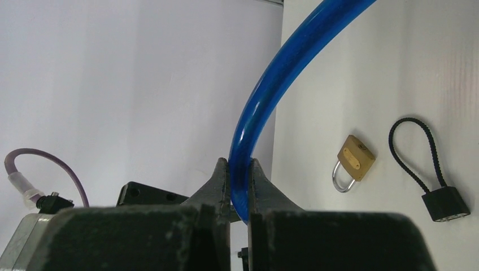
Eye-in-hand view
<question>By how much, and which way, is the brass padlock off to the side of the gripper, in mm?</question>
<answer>right: 192</answer>
